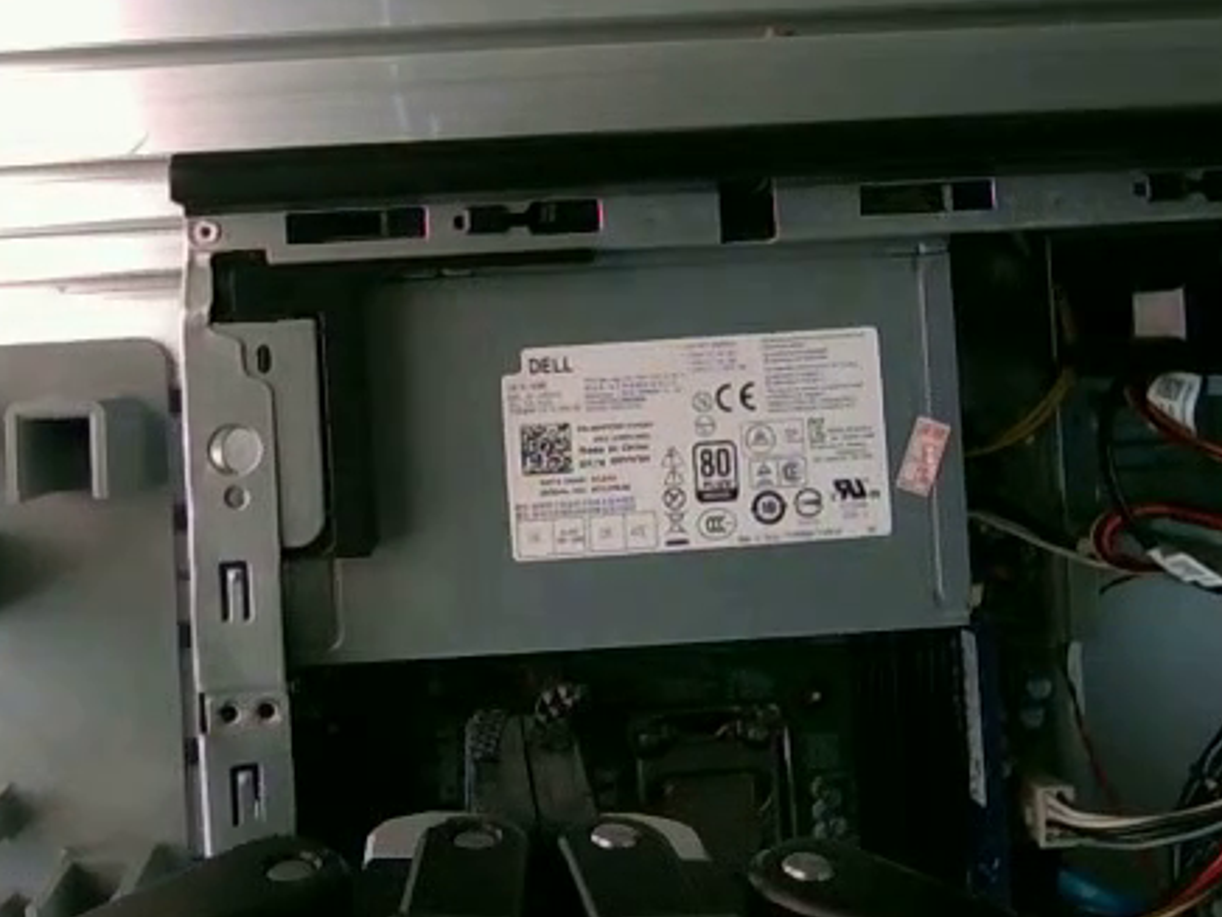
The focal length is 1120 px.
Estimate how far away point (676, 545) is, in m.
0.223
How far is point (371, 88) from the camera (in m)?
0.384
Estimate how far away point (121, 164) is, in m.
0.381
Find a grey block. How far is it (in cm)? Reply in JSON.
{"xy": [68, 444], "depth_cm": 35.7}
